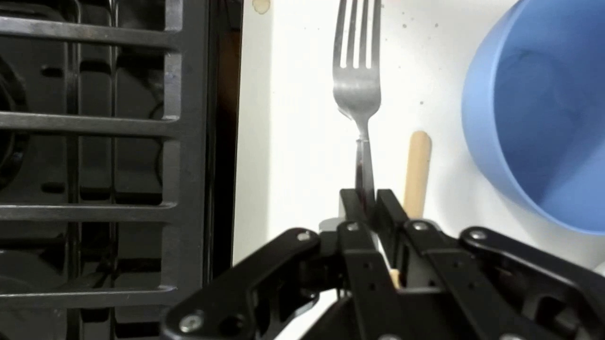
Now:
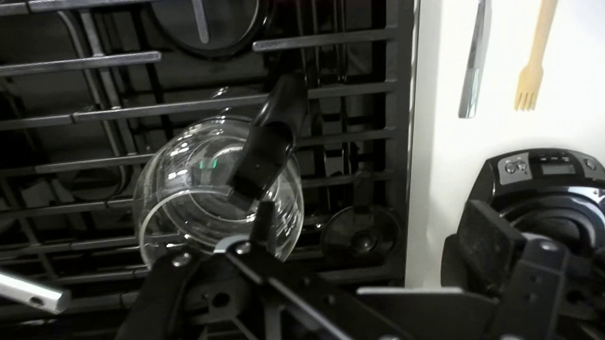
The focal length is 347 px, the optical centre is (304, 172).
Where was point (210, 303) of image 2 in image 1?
on the gripper
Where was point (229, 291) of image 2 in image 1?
on the gripper
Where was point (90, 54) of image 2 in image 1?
out of view
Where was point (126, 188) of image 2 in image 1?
out of view
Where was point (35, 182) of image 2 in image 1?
out of view
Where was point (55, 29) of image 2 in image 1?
out of view
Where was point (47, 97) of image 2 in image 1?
out of view
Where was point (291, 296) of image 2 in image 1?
on the gripper
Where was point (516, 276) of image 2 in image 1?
on the gripper
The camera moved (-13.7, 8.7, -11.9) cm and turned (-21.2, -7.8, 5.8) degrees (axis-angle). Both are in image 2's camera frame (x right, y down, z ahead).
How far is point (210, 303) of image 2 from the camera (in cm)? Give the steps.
Same point in image 1: it moves with the camera, so can't triangulate
Estimated depth ≈ 11.2 cm
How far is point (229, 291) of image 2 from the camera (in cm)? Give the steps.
Same point in image 1: it moves with the camera, so can't triangulate
Estimated depth ≈ 11.3 cm
